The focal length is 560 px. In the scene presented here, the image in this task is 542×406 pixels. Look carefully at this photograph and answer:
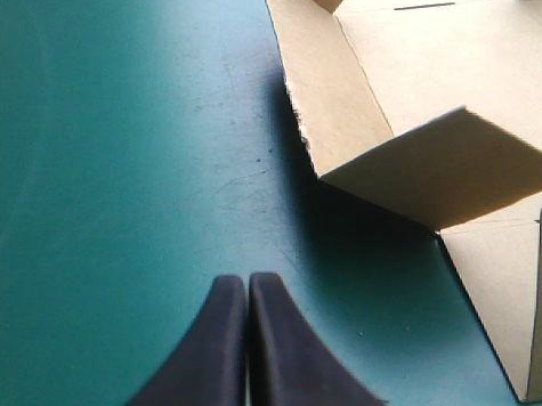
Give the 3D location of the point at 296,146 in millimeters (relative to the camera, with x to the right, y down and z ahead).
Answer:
(18, -41, 405)

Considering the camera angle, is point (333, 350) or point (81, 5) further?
point (81, 5)

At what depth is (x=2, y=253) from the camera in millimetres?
342

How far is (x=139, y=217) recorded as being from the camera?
0.36 meters

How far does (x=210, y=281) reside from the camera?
327mm

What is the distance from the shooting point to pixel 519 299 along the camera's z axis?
0.32 metres

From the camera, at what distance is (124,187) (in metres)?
0.38

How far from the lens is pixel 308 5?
0.48 m

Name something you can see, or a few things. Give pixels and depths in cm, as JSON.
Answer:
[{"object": "teal-green cover", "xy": [53, 149], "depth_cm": 40.6}]

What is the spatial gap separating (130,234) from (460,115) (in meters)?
0.21

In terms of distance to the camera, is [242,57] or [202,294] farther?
[242,57]

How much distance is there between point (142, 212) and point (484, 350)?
212 millimetres

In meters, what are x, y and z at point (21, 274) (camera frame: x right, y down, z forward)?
(-0.147, 0.042, 0.331)

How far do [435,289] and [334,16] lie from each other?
0.30 m

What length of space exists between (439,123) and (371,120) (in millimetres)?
157

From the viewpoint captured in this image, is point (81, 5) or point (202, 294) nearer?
point (202, 294)

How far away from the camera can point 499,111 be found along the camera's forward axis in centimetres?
42.7

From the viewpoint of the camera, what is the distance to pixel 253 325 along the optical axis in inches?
3.83
